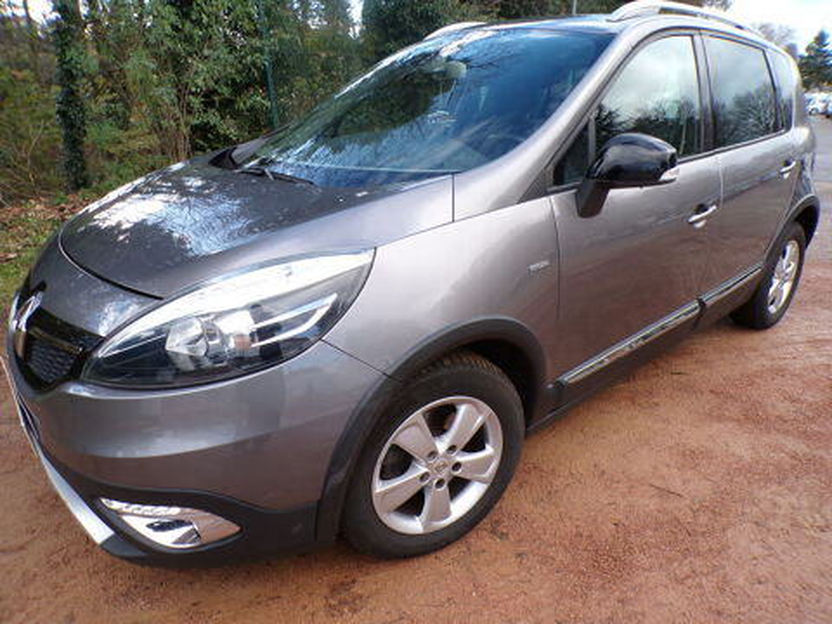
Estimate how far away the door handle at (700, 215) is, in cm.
223.7
